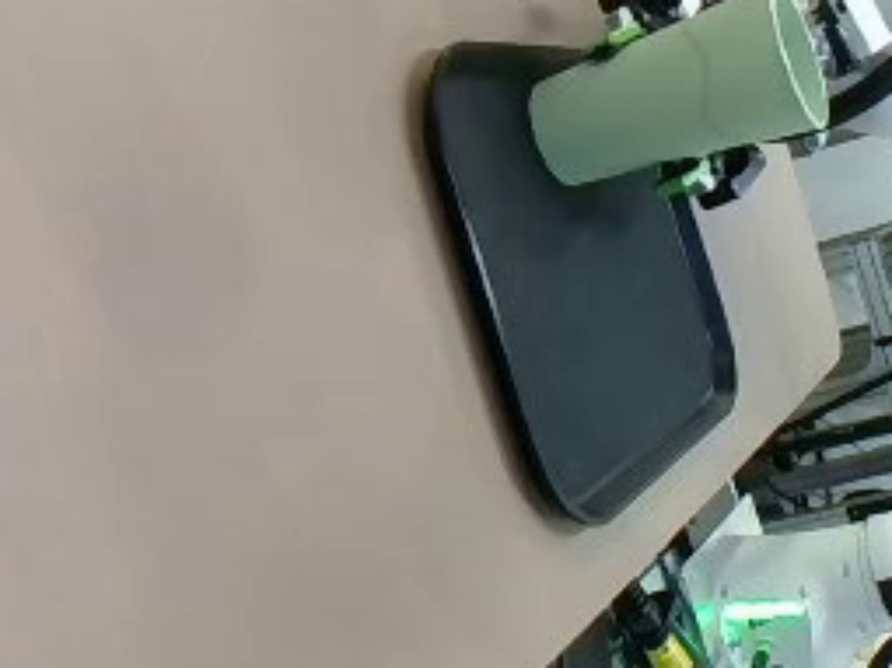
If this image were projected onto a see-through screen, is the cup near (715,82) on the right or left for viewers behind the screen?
Left

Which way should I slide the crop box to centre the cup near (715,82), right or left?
Right

